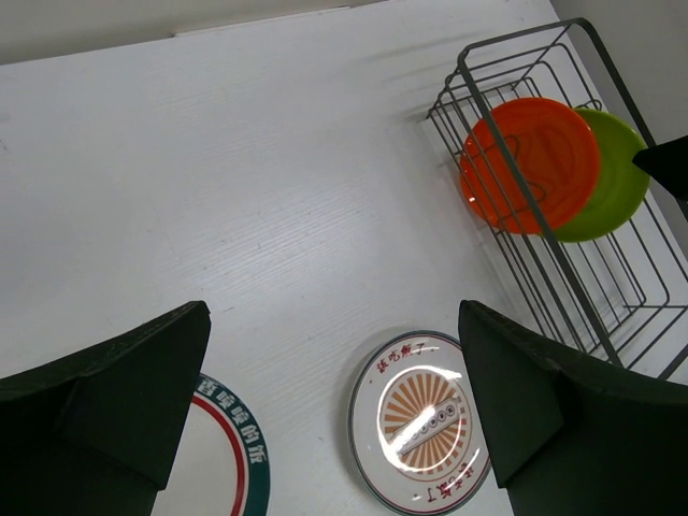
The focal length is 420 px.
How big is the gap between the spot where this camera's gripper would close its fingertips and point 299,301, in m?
0.265

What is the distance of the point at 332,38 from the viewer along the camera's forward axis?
0.501 metres

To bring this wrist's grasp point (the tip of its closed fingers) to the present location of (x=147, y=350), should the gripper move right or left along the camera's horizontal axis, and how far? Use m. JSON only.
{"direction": "left", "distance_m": 0.045}

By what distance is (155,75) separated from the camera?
1.327 ft

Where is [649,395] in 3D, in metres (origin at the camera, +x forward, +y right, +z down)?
(0.064, 0.047, 0.020)

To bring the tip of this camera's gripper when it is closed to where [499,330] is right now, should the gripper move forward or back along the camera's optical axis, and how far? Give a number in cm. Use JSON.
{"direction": "back", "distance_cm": 3.8}

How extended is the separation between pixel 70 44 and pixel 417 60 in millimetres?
390

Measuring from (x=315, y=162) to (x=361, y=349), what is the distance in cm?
20.3

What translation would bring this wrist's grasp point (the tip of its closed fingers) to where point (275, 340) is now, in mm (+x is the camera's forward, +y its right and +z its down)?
(244, -61, 55)

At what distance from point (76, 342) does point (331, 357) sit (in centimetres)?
21.7

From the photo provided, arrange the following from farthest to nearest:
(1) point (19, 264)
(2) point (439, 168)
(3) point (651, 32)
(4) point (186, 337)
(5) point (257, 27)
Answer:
(3) point (651, 32), (2) point (439, 168), (5) point (257, 27), (1) point (19, 264), (4) point (186, 337)

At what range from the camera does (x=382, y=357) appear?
1.385ft

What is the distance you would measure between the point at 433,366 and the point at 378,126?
0.926 feet

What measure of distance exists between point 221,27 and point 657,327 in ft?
2.345

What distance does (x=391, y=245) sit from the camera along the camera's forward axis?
18.39 inches

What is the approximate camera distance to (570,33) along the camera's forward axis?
0.720m

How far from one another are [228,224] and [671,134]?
72.7cm

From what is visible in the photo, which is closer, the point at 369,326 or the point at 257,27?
the point at 369,326

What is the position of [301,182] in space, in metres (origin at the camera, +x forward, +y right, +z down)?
(0.441, -0.048, -0.086)

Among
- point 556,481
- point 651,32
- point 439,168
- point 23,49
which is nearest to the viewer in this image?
point 556,481

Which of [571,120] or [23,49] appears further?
[571,120]

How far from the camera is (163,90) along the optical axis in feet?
1.328

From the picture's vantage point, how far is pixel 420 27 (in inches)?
22.26

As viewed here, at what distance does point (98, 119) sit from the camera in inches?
14.76

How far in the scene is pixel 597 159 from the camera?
0.420 m

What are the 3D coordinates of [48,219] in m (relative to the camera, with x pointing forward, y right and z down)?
(0.342, -0.245, -0.037)

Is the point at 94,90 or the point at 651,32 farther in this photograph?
the point at 651,32
